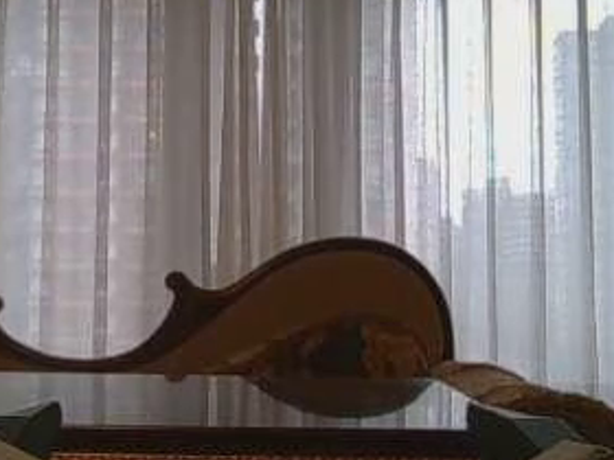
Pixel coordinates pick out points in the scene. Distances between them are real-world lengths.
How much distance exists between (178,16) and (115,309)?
3.646 ft

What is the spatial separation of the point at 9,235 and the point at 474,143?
174.0 cm

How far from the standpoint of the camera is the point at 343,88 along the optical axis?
3211 mm

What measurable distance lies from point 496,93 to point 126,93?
4.488ft

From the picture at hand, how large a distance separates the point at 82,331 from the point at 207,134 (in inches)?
33.57

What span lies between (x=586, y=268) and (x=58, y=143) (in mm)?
1973

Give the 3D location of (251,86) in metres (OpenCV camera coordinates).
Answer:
(-0.209, -0.532, 3.165)

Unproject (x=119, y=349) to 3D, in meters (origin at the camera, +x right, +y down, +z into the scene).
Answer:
(-0.676, 0.431, 3.048)

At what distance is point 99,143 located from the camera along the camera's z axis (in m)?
3.09

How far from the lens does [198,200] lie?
3119 millimetres

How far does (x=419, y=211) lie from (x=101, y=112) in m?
1.22

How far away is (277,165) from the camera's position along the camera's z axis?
316.4cm

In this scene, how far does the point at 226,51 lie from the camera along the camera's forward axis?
3161mm

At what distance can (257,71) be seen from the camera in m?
3.18

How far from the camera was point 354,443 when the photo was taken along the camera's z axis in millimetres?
878

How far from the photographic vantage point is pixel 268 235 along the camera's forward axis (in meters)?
3.14

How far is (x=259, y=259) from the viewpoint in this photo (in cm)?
311.5

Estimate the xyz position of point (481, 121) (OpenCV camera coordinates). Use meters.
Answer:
(0.636, -0.401, 3.228)
